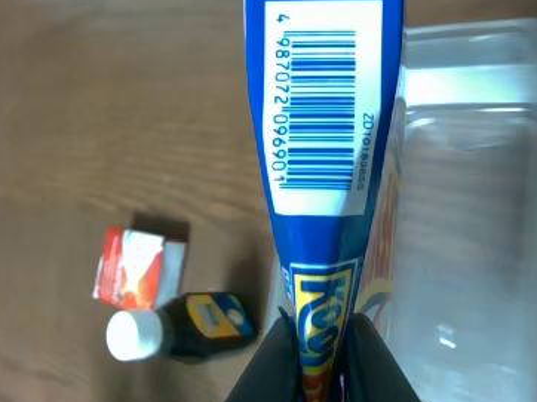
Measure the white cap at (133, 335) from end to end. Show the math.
True size ≈ 3.4 cm
Edges: (107, 335), (162, 335)
Size in the image = 162 - 107 = 55 px
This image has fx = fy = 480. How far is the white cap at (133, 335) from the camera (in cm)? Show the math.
Depth = focal length * true size / size in the image = 480 * 3.4 / 55 = 29.7 cm
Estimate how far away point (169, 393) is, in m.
0.418
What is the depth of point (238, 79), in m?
0.436
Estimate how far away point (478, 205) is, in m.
0.303
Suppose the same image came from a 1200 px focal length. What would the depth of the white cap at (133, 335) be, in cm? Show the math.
Depth = focal length * true size / size in the image = 1200 * 3.4 / 55 = 74.2 cm
